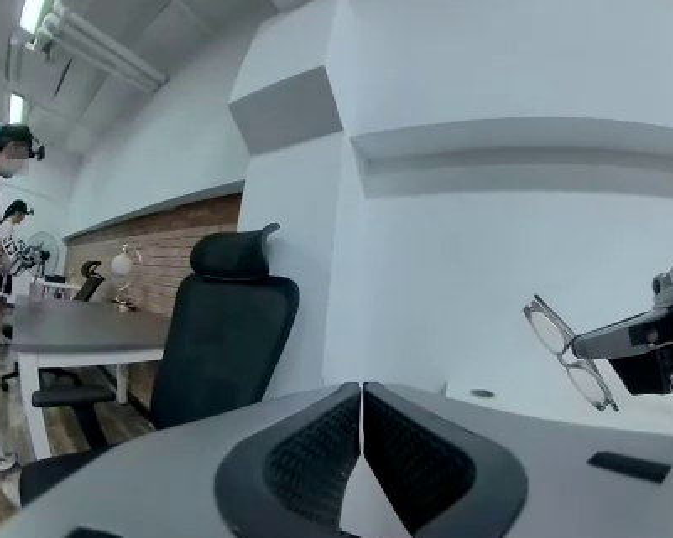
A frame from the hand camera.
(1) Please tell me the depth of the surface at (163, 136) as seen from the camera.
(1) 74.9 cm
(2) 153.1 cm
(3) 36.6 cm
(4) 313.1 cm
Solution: 2
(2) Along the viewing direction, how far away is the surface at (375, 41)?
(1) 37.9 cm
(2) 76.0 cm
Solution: 2
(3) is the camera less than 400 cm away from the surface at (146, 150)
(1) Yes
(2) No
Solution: 1
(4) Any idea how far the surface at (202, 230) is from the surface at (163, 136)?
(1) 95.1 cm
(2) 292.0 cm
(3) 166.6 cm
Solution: 1
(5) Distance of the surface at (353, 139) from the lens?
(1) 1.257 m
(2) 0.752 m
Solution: 2
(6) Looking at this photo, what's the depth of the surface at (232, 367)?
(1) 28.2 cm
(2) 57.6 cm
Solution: 2
